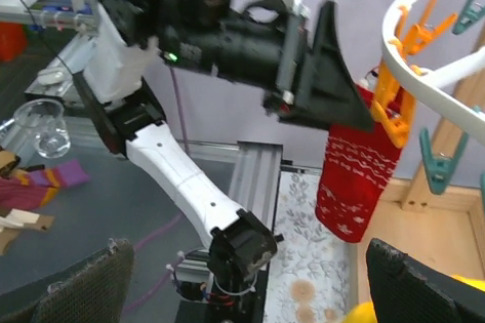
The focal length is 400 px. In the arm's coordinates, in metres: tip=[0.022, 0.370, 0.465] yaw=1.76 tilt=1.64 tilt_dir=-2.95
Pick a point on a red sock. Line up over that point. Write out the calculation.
Red sock: pixel (360, 162)
Where the gripper would land: below the picture
Gap right in the picture ≈ 0.119 m
Gap up in the picture ≈ 0.232 m
Picture right, in the arm's axes = (cos(yaw), sin(yaw)) = (cos(1.76), sin(1.76)) = (-0.188, 0.982)
Picture up, in the arm's axes = (-sin(yaw), cos(yaw)) = (-0.982, -0.188)
Move = gap right · picture right + gap up · picture up = 0.119 · (-0.188, 0.982) + 0.232 · (-0.982, -0.188) = (-0.250, 0.073) m
New position = tip + move = (0.022, 0.370) + (-0.250, 0.073) = (-0.228, 0.443) m
Distance to move = √((-0.250)² + 0.073²) = 0.260 m
Lined up to begin with (within 0.02 m)? 0.260 ≥ 0.02, so no
